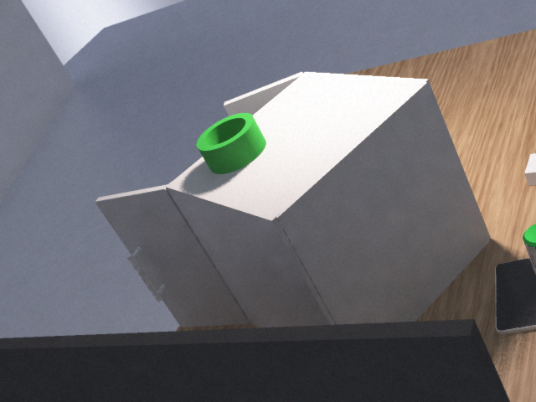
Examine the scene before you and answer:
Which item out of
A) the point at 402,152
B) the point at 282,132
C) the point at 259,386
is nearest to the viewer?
the point at 259,386

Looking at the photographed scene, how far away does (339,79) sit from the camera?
4.537 ft

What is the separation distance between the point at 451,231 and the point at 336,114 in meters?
0.275

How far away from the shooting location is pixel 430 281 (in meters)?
1.309

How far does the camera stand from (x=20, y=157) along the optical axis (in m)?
5.198

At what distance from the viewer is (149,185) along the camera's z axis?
13.307 feet

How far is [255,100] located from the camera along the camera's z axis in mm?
1516

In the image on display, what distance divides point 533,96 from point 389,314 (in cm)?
69.8

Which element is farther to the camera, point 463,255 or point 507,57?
point 507,57

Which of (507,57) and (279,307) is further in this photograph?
(507,57)

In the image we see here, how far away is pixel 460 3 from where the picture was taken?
4150 mm

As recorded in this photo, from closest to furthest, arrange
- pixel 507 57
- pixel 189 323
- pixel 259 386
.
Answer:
pixel 259 386
pixel 189 323
pixel 507 57

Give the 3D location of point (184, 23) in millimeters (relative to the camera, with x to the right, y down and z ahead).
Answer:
(-656, -1400, 6260)

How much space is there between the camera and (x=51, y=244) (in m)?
4.015

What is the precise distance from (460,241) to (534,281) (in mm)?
144

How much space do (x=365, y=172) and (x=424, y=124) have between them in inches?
5.36

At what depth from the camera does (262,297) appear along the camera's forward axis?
135.1cm

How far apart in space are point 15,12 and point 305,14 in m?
2.188

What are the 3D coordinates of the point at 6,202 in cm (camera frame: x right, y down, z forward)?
(-157.8, 0.8, 479.8)

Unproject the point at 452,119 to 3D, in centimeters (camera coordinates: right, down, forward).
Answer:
(41.1, -18.2, 176.9)

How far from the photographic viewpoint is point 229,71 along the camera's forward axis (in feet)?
16.044

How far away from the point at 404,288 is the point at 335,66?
3.068 metres
